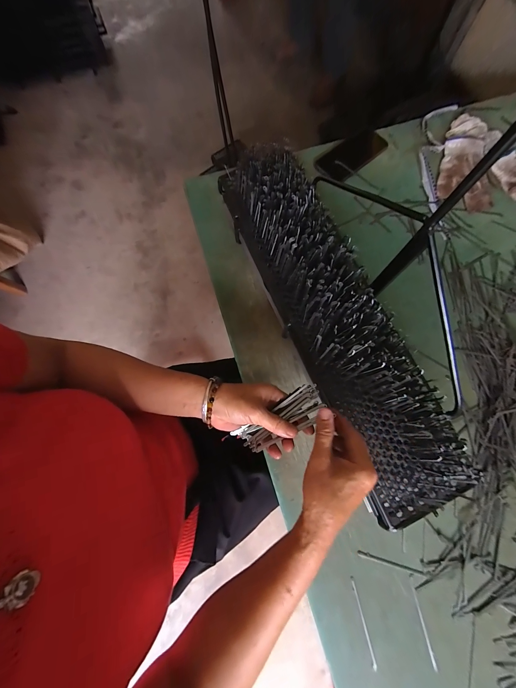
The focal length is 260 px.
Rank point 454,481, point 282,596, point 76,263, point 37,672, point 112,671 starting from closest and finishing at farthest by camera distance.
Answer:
1. point 37,672
2. point 112,671
3. point 282,596
4. point 454,481
5. point 76,263

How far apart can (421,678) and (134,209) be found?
5.559ft

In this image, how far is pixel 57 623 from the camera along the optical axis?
16.5 cm

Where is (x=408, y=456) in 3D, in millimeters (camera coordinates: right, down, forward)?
(204, 152, 350)

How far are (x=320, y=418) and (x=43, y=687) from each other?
0.273 m

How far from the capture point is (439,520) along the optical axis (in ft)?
1.338

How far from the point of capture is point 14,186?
1.375 m

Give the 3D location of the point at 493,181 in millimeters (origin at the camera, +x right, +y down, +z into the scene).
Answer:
(512, -352, 560)

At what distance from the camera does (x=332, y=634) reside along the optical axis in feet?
1.251

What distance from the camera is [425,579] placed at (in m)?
0.385

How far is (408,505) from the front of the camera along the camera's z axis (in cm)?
33.5

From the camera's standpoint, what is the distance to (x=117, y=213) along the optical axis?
1.296m

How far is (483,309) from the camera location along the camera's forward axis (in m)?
0.494

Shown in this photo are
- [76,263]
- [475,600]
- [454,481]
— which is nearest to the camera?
[454,481]

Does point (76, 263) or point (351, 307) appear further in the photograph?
point (76, 263)

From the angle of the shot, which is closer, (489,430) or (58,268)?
(489,430)

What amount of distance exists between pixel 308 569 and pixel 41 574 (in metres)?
0.218

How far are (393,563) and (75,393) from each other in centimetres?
50.4

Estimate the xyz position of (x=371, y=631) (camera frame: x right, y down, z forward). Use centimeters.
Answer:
(16.7, 42.1, 37.8)

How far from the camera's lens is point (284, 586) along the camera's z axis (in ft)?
0.809

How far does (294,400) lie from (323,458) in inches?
3.14

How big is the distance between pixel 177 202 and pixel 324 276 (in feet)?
3.821
